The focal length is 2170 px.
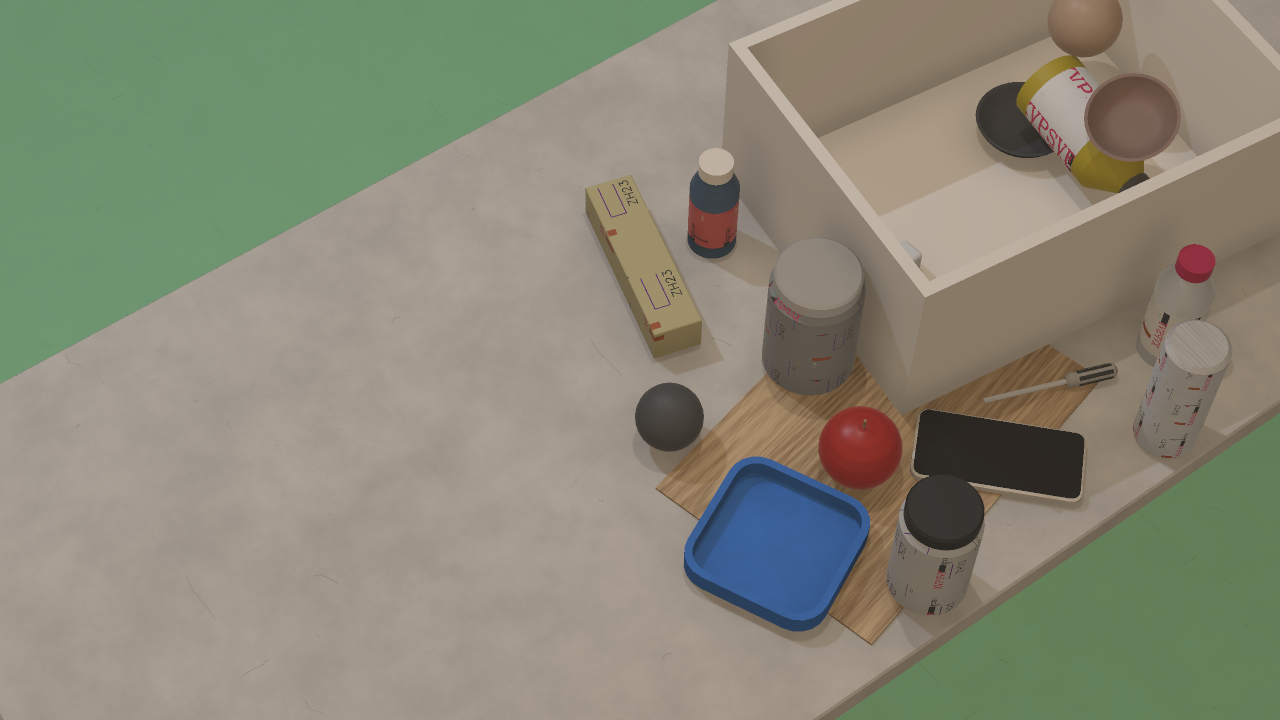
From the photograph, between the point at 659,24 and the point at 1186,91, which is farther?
the point at 659,24

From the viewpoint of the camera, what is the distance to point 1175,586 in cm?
249.8

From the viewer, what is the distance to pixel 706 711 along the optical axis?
166.8cm

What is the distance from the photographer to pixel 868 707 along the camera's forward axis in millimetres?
2410

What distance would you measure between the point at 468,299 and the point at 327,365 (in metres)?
0.136

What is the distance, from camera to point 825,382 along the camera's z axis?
180.8 cm

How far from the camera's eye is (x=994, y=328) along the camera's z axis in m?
1.782

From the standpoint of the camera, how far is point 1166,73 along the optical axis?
1.964 meters

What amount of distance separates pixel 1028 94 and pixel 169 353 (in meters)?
0.784

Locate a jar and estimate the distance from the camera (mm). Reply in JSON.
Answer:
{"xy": [935, 545], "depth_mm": 1620}

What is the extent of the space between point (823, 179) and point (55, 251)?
133.5 cm

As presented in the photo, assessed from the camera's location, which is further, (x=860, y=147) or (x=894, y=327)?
(x=860, y=147)

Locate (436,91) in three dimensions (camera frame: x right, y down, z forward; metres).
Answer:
(-0.273, -0.361, 2.908)

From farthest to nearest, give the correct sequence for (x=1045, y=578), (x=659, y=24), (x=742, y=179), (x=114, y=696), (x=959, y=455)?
(x=659, y=24), (x=1045, y=578), (x=742, y=179), (x=959, y=455), (x=114, y=696)

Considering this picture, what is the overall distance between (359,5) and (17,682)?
1.514 metres

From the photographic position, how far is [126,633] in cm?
170.1

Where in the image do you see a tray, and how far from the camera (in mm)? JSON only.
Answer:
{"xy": [776, 543], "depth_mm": 1745}

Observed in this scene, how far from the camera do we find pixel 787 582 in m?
1.725

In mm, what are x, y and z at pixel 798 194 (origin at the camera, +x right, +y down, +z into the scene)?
(133, -139, 1821)
